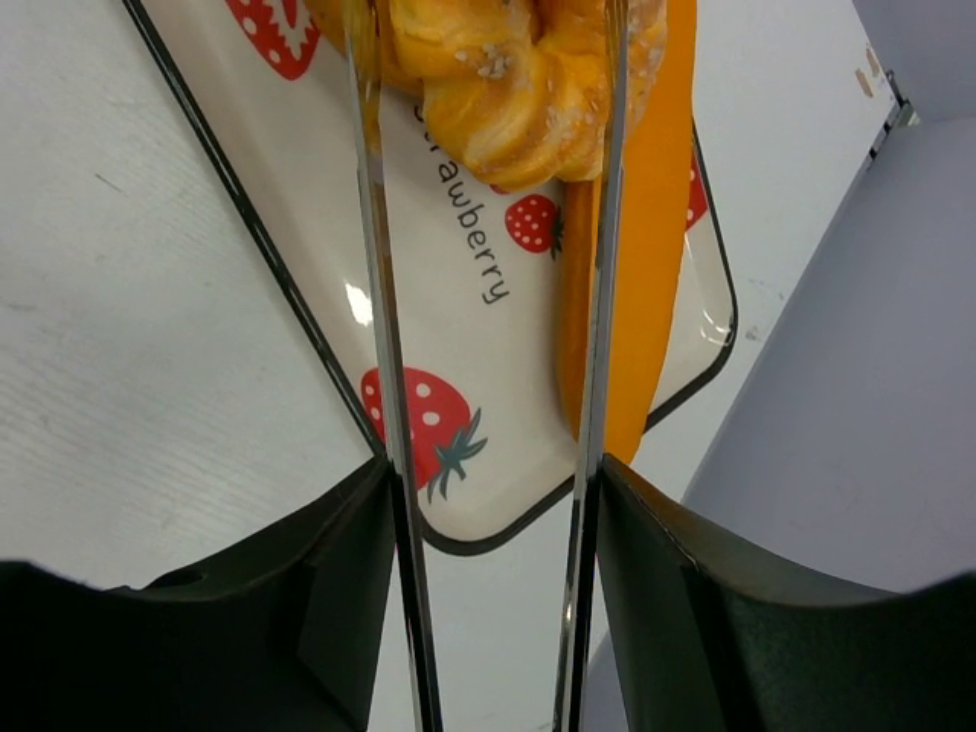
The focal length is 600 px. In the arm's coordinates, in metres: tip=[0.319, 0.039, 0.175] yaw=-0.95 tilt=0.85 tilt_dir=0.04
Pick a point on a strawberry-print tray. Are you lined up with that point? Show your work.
Strawberry-print tray: pixel (252, 75)
Going straight down, the gripper lands at: (321, 357)
Gap right in the picture: about -0.020 m
Gap up in the picture: about 0.121 m
Picture right, in the arm's axes = (cos(yaw), sin(yaw)) = (cos(-0.95), sin(-0.95)) = (0.582, -0.813)
Picture up, in the arm's axes = (-sin(yaw), cos(yaw)) = (0.813, 0.582)
Move = gap right * picture right + gap up * picture up = -0.020 * (0.582, -0.813) + 0.121 * (0.813, 0.582) = (0.087, 0.087) m
Target = tip + move = (0.319, 0.039) + (0.087, 0.087) = (0.406, 0.126) m
Length of the move = sqrt(0.087^2 + 0.087^2) = 0.123 m
Lined up (within 0.02 m)? 0.123 >= 0.02, so no
